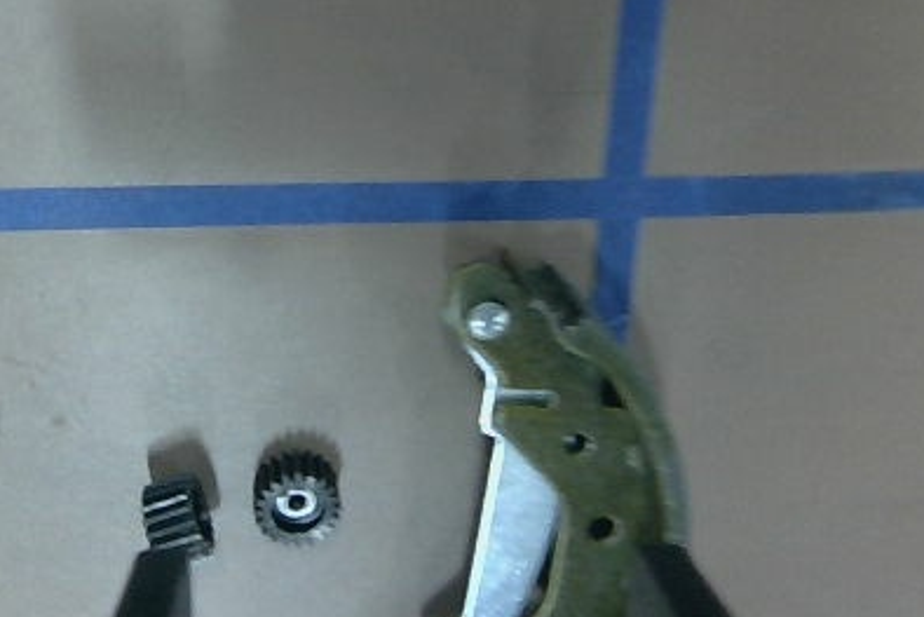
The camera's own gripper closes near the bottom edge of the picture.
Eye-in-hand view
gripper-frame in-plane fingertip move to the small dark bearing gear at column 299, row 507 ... left 1.9 cm, then down 2.7 cm
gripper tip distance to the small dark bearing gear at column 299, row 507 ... 10.7 cm
